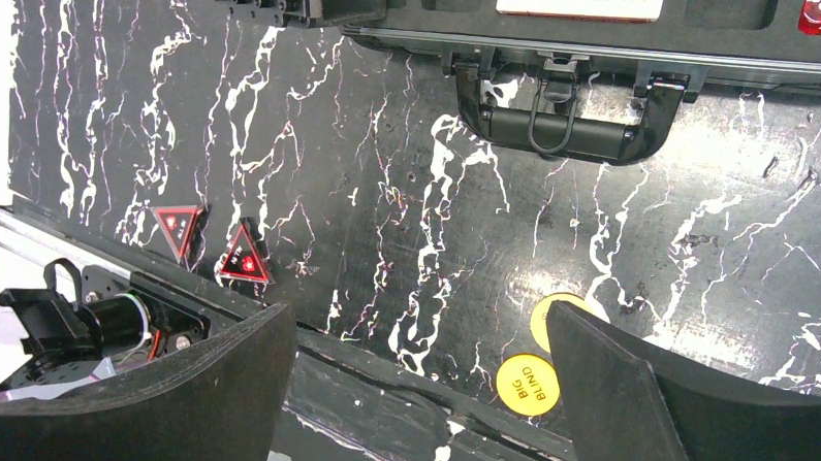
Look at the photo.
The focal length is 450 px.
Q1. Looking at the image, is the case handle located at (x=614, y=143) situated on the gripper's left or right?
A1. right

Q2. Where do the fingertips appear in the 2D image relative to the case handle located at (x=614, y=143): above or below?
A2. below

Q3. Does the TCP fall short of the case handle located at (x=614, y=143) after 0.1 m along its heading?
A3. yes

